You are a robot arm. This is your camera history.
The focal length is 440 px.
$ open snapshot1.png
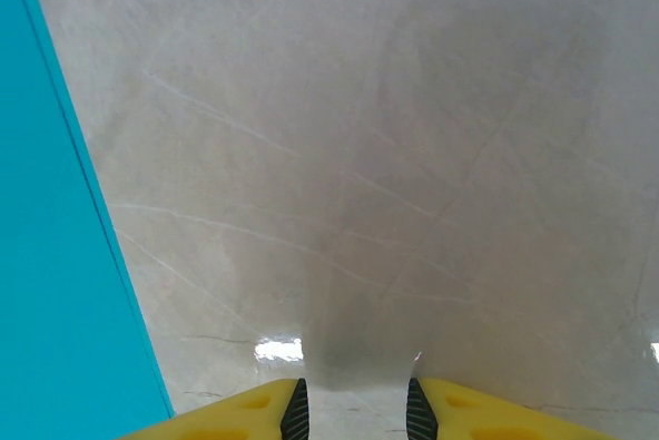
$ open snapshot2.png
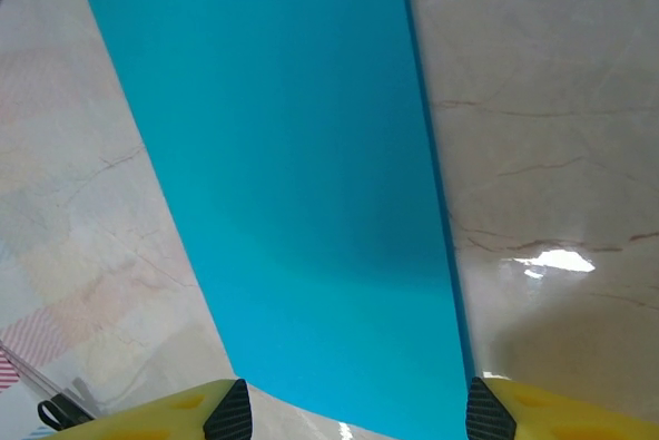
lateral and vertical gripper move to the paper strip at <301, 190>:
Left by 1.3 centimeters, up by 3.6 centimeters.
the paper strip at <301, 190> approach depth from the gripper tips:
3.0 centimeters.
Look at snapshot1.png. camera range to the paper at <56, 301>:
11.4 centimeters.
